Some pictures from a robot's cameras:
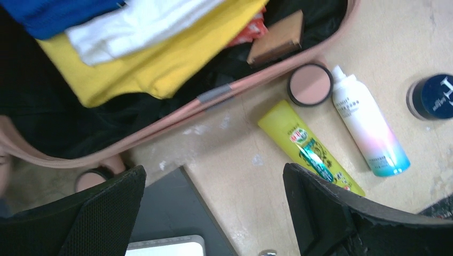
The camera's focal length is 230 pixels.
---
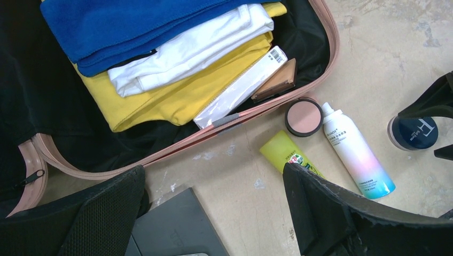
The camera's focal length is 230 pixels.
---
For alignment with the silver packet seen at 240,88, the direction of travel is right.
